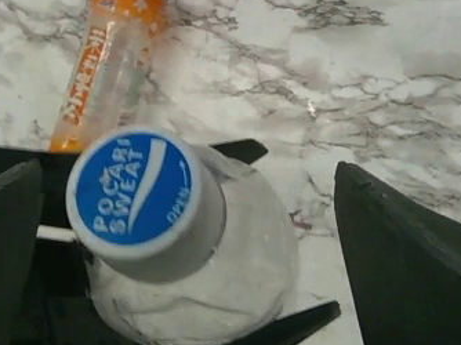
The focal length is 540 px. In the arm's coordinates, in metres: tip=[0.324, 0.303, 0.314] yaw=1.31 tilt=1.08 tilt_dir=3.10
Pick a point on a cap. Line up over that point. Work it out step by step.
Cap: pixel (145, 204)
Going straight down, the gripper lands at: (188, 179)
Gap right in the picture: about 0.008 m (measured in the arm's xy plane; from this camera angle, the point appears left of the landing spot)
Gap up in the picture: about -0.007 m
Picture right, in the arm's axes = (cos(yaw), sin(yaw)) = (cos(1.31), sin(1.31)) = (0.258, 0.966)
Picture up, in the arm's axes = (-sin(yaw), cos(yaw)) = (-0.966, 0.258)
Move = gap right * picture right + gap up * picture up = 0.008 * (0.258, 0.966) + (-0.007) * (-0.966, 0.258) = (0.009, 0.006) m
Target = tip + move = (0.324, 0.303) + (0.009, 0.006) = (0.333, 0.309) m
Distance to move = sqrt(0.009^2 + 0.006^2) = 0.011 m
Lined up already (within 0.02 m)? 0.011 < 0.02, so yes
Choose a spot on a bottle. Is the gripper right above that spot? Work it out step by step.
Bottle: pixel (127, 7)
Going straight down, the gripper lands at: (188, 179)
Gap right in the picture: about -0.159 m
Gap up in the picture: about 0.149 m
Picture right, in the arm's axes = (cos(yaw), sin(yaw)) = (cos(1.31), sin(1.31)) = (0.258, 0.966)
Picture up, in the arm's axes = (-sin(yaw), cos(yaw)) = (-0.966, 0.258)
Move = gap right * picture right + gap up * picture up = -0.159 * (0.258, 0.966) + 0.149 * (-0.966, 0.258) = (-0.185, -0.115) m
Target = tip + move = (0.324, 0.303) + (-0.185, -0.115) = (0.139, 0.188) m
Distance to move = sqrt((-0.185)^2 + (-0.115)^2) = 0.218 m
Lined up (within 0.02 m)? 0.218 >= 0.02, so no
